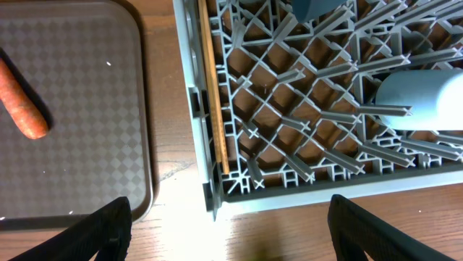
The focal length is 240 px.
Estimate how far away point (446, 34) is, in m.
0.308
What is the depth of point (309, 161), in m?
0.332
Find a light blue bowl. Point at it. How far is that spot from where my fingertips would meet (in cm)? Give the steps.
Where the fingertips would meet: at (228, 215), depth ≈ 9.5 cm
Light blue bowl: at (419, 98), depth ≈ 24.1 cm
Ahead = object depth - fingertip depth = 24.1 - 9.5 = 14.6 cm
Right of the fingertips ≈ 19.7 cm
Down from the fingertips ≈ -6.7 cm
Straight-line distance = sqrt(ahead^2 + right^2 + down^2) = sqrt(14.6^2 + 19.7^2 + (-6.7)^2) = 25.4 cm
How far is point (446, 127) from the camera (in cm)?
23.8
